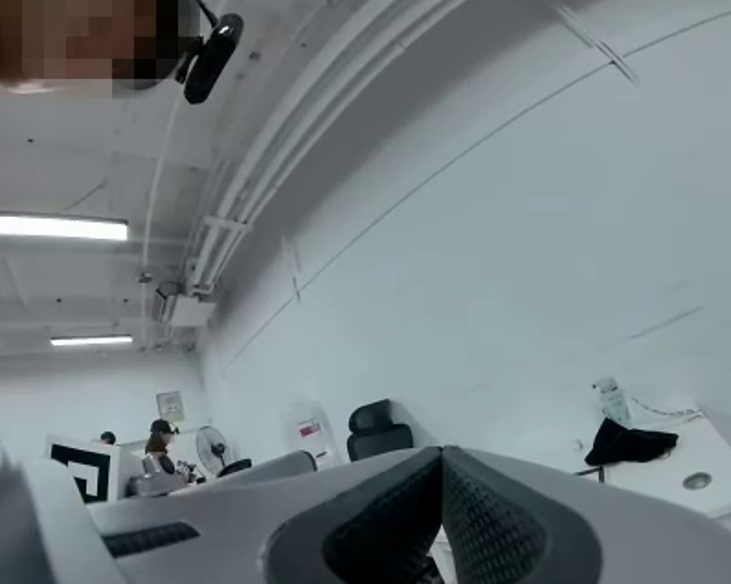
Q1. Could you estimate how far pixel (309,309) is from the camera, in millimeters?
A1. 2268 millimeters.

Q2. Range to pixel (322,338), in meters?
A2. 2.125 meters.

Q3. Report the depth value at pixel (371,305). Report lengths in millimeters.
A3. 1726 millimeters.

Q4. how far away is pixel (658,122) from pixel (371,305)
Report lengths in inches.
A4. 67.9 inches.

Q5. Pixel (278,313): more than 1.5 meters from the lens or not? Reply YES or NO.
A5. YES.

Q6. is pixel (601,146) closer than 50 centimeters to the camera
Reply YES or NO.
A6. NO.

